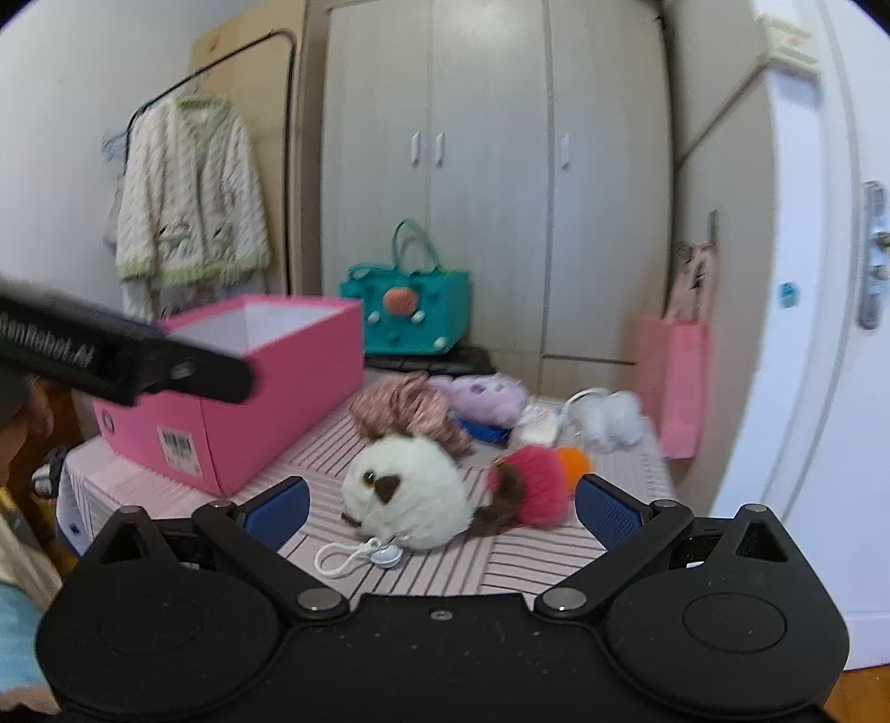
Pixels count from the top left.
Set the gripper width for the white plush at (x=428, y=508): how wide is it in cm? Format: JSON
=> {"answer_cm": 8}
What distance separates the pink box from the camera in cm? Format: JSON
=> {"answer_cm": 39}
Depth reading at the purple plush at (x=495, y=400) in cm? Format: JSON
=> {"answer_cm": 40}
